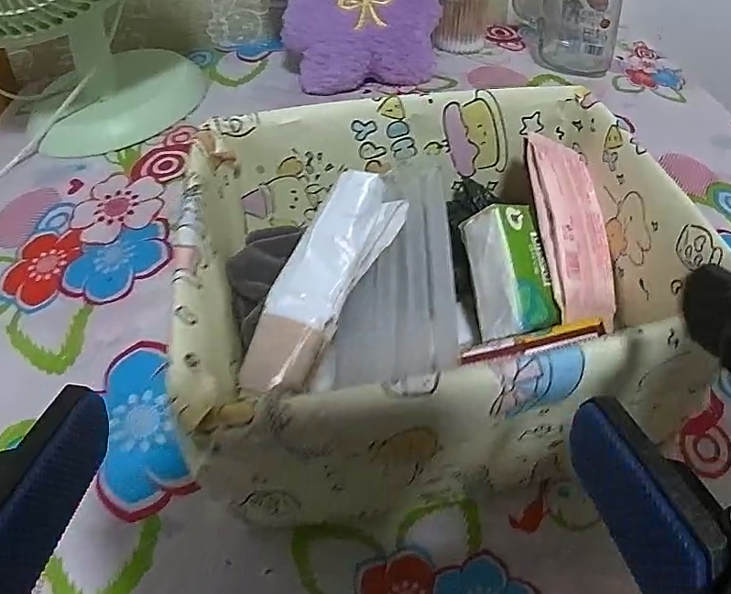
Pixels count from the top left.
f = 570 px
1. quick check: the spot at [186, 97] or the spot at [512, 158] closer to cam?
The spot at [512, 158].
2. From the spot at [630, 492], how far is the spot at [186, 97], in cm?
Approximately 45.9 centimeters.
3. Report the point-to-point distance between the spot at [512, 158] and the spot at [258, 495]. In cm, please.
Approximately 20.0 centimeters.
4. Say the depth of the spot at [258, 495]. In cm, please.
Approximately 17.8 centimeters.
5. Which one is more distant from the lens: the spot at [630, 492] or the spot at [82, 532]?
The spot at [82, 532].
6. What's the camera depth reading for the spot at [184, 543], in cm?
Approximately 21.0 centimeters.
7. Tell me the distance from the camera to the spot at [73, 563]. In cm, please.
Approximately 19.8 centimeters.
